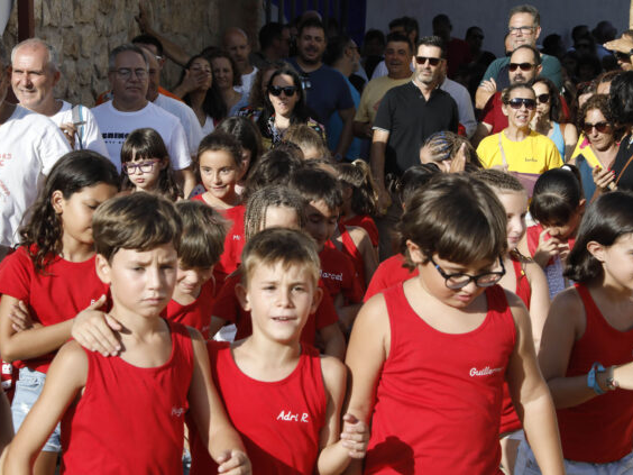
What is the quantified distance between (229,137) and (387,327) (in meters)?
2.38

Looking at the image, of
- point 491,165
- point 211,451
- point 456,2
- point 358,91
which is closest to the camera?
point 211,451

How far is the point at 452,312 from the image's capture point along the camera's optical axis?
8.57ft

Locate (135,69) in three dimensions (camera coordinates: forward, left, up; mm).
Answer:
(5307, 1106, 1028)

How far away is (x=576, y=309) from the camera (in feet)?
9.70

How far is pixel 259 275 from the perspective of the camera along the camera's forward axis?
104 inches

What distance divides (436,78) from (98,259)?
426 centimetres

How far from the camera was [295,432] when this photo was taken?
259 cm

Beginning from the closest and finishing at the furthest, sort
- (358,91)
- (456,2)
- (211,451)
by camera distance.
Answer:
(211,451)
(358,91)
(456,2)

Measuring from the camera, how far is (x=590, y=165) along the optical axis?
5781 mm

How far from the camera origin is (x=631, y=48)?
6775 millimetres

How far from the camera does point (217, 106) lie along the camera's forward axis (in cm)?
675

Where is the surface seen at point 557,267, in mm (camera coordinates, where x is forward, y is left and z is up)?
(4018, -1121, -141)

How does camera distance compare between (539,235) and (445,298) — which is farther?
(539,235)

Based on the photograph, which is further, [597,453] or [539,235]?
[539,235]

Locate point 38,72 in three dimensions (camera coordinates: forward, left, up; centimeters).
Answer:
(461, 147, 87)

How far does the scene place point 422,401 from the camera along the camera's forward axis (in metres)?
2.56

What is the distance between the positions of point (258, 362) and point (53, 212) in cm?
114

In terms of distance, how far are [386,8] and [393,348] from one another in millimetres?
11950

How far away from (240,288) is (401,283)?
52cm

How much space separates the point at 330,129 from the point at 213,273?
3.43 metres

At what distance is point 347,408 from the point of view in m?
2.65

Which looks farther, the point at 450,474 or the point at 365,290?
the point at 365,290
